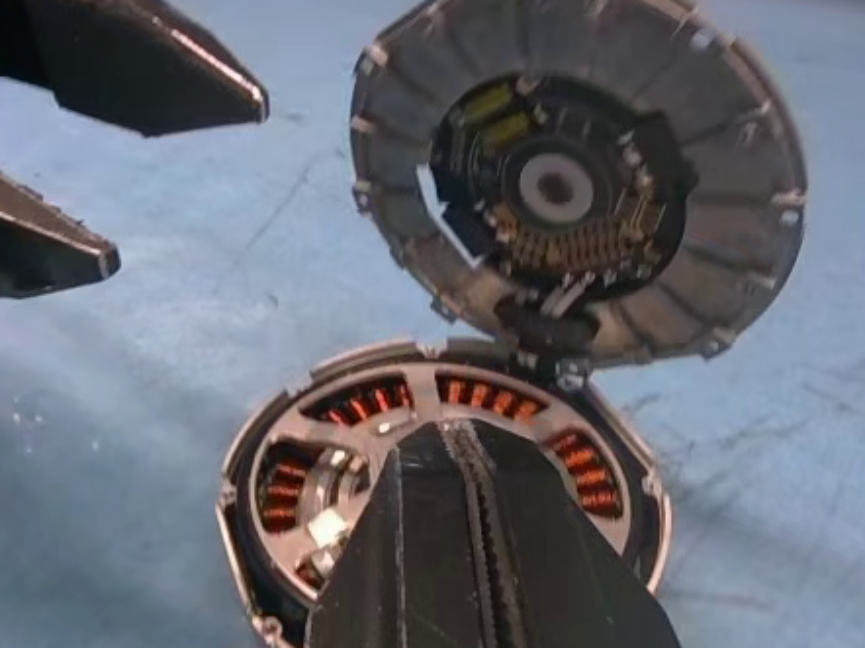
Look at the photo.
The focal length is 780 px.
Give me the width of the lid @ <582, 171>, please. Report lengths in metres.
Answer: 0.088 metres.
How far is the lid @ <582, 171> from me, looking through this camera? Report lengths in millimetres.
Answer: 154 millimetres.
